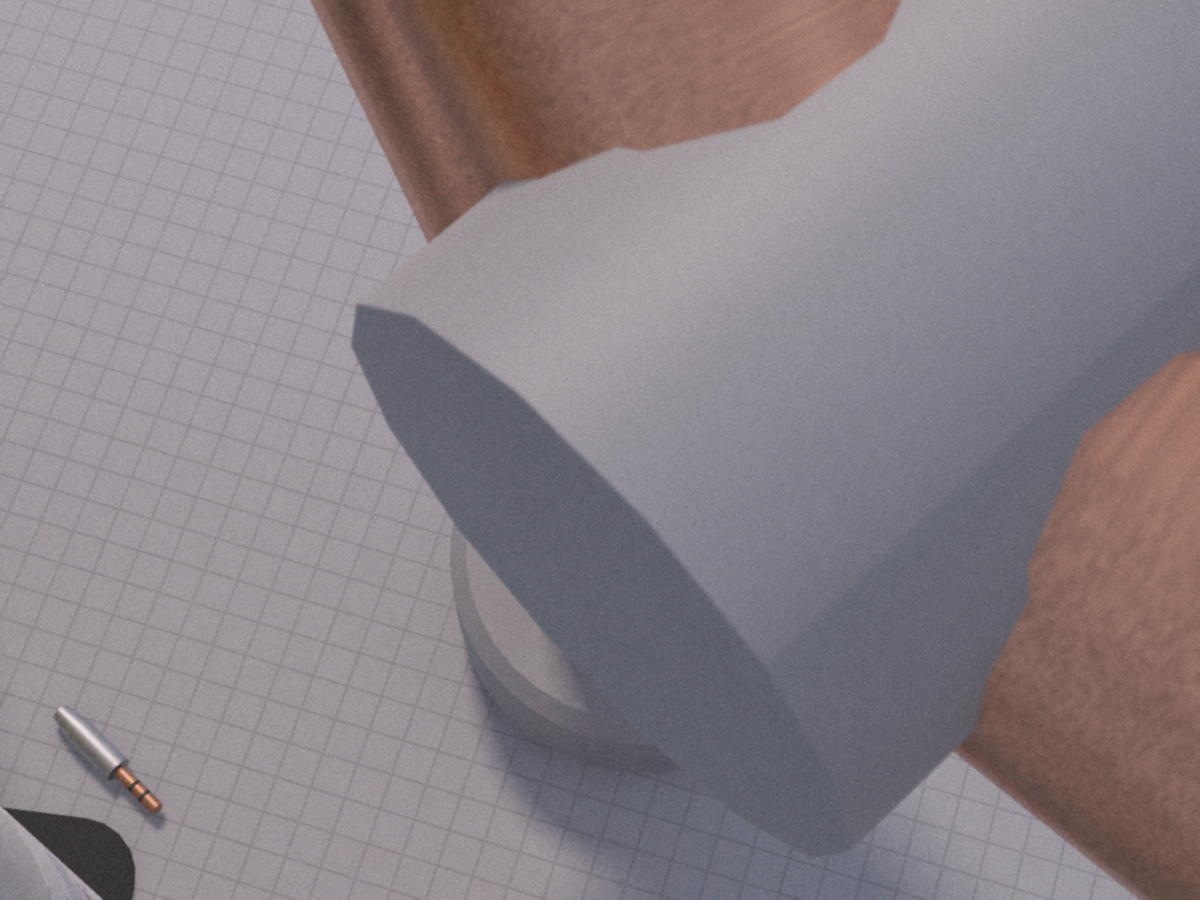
Report the depth value at the plug at <103, 755>. A rough figure will do.
=> 0.55 m
Estimate depth: the point at <337, 329>. A rough figure will do.
=> 0.60 m
Taking depth into account, what's the distance between the point at <533, 533> and the plug at <103, 755>? A rough figure will do.
=> 0.35 m
Which sits closer to the camera, the point at <723, 630> or the point at <110, 764>, in this frame?
=> The point at <723, 630>
From the camera's point of view, is the point at <695, 395> or the point at <547, 698> farther away?
=> The point at <547, 698>
Is the point at <1183, 512> more than 0.3 m from where the picture was taken?
=> No
How far off is the point at <533, 533> from whoever took this picture? A rough figure will do.
=> 0.23 m
What distance is there between the point at <695, 395> and the point at <547, 698>? A rough figure will do.
=> 0.34 m
